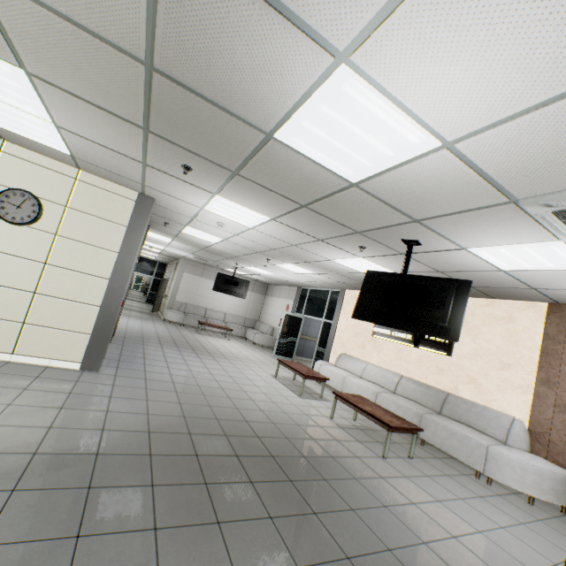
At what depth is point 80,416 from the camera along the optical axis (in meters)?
3.43

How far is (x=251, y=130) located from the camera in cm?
249

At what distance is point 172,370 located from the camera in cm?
620

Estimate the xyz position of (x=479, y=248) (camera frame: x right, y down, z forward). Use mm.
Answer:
(2565, -444, 3689)

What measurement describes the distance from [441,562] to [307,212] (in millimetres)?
3998

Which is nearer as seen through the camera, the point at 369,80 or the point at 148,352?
the point at 369,80

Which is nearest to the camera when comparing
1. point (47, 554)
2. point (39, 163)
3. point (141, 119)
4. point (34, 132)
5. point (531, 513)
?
point (47, 554)

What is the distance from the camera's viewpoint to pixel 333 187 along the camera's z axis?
3113 mm

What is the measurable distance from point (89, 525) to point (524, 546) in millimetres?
4436

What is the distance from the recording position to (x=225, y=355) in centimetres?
955

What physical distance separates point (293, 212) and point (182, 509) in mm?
3592

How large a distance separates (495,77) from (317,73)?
962mm

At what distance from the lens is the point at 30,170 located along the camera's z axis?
14.9 feet

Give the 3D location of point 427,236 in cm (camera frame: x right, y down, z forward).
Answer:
(191, -61, 374)

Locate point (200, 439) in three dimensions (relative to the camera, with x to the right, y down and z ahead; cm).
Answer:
(-106, 201, 364)

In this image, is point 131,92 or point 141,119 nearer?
point 131,92

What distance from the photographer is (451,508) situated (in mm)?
3594

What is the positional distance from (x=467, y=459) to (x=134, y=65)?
693 cm

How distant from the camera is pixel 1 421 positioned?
9.60 ft

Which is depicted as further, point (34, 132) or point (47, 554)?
point (34, 132)

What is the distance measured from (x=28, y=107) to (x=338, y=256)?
199 inches

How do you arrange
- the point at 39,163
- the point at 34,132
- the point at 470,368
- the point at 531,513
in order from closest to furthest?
the point at 34,132 < the point at 531,513 < the point at 39,163 < the point at 470,368

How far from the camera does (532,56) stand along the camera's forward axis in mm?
1344
